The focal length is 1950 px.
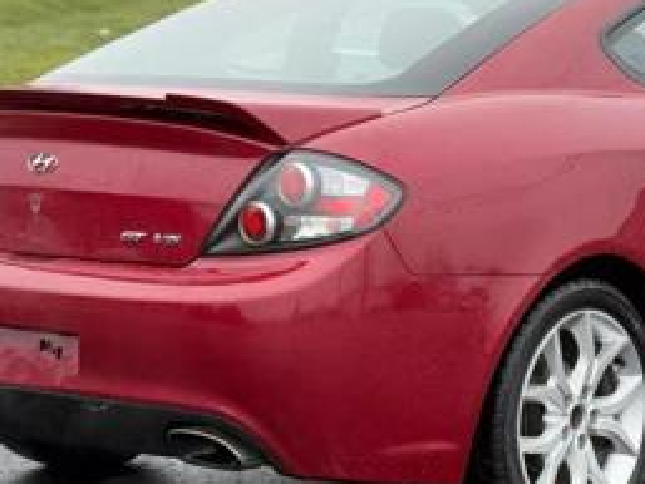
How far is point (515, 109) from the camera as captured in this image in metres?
4.71

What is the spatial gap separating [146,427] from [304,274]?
0.51 m

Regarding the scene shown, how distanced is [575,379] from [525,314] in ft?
1.00

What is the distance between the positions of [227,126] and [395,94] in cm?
47

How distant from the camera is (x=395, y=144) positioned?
444 centimetres

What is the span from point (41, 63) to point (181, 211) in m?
17.1

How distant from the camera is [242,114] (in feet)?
14.4

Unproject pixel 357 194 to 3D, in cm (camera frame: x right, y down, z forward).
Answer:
(8, -11, 436)

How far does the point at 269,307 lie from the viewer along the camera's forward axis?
14.0ft

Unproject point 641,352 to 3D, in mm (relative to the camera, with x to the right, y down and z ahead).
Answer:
(819, 284, 4961)

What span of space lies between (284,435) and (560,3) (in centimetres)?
148

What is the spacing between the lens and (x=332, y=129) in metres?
4.44

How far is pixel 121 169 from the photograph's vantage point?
454cm

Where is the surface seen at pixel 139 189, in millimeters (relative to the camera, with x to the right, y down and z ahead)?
(-416, -120, 4489)

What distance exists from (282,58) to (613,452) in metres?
1.34

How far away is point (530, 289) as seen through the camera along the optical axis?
4.56m

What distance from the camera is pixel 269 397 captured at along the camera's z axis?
4.29 meters

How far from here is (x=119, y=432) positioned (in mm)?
4456
